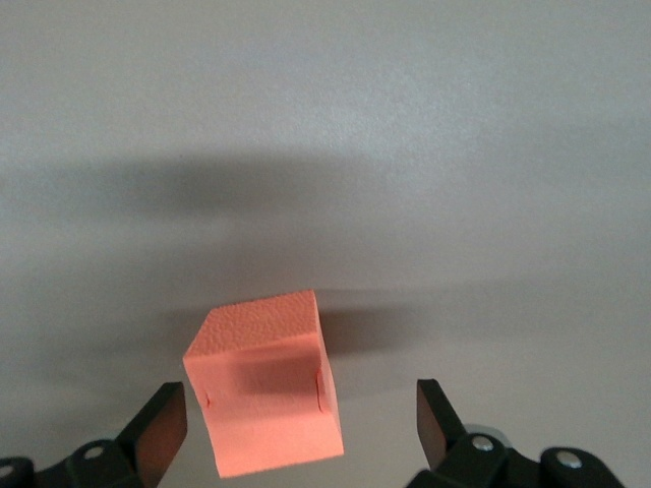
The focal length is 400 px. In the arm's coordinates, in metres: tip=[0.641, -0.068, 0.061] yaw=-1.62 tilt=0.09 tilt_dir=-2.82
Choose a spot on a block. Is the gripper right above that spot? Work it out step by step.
Block: pixel (267, 381)
Spot straight below the gripper: (302, 380)
Offset right in the image ≈ -0.015 m
Offset up in the image ≈ 0.000 m
Image right, in the arm's axes = (cos(yaw), sin(yaw)) = (cos(-1.62), sin(-1.62)) = (-0.049, -0.999)
Image up, in the arm's axes = (-sin(yaw), cos(yaw)) = (0.999, -0.049)
Move = offset right × image right + offset up × image up = -0.015 × (-0.049, -0.999) + 0.000 × (0.999, -0.049) = (0.001, 0.015) m
Target = tip + move = (0.641, -0.068) + (0.001, 0.015) = (0.642, -0.053) m
Length of the move = √(0.001² + 0.015²) = 0.015 m
Lined up (within 0.02 m)? 0.015 < 0.02, so yes
